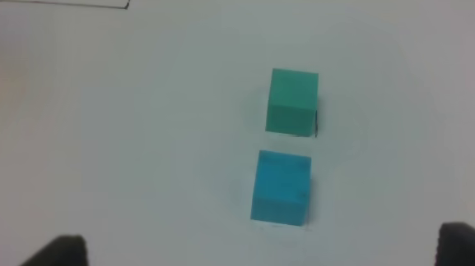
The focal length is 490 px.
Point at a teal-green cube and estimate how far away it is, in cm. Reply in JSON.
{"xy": [293, 101], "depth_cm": 39.9}
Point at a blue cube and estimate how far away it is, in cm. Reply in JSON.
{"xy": [281, 186], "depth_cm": 36.2}
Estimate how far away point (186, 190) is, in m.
0.39
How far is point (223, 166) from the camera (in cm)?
40.6
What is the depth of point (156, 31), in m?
0.50
